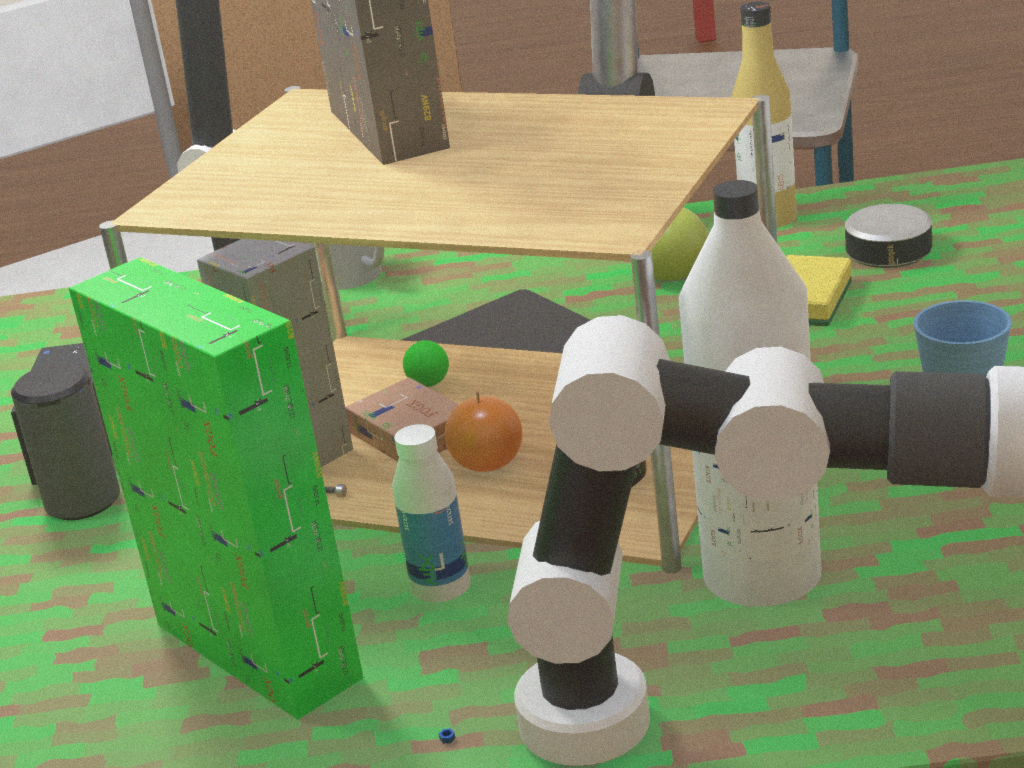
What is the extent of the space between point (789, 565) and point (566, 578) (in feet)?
0.811

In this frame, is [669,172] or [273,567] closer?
[273,567]

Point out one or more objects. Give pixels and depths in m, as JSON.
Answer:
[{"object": "box", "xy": [397, 413], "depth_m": 1.570}, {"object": "ball", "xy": [426, 363], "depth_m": 1.638}]

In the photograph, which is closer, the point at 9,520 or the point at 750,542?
the point at 750,542

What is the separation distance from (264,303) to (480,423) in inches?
7.94

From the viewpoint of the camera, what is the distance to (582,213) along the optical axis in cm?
132.3

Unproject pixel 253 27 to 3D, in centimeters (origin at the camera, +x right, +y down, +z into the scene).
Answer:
(-43.5, -60.0, 303.3)

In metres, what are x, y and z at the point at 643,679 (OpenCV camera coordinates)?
(0.088, 0.197, 1.204)

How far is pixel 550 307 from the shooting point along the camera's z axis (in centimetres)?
179.1

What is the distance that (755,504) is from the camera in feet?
4.172

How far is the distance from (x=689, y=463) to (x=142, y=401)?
47.6 centimetres

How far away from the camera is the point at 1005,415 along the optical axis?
104.1 centimetres

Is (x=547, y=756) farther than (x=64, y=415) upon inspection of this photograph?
No

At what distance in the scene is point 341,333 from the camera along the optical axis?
177.4 centimetres

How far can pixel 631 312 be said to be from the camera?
176.0 cm

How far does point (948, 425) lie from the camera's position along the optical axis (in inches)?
41.36

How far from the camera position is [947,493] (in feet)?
4.637

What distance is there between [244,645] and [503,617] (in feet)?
0.637
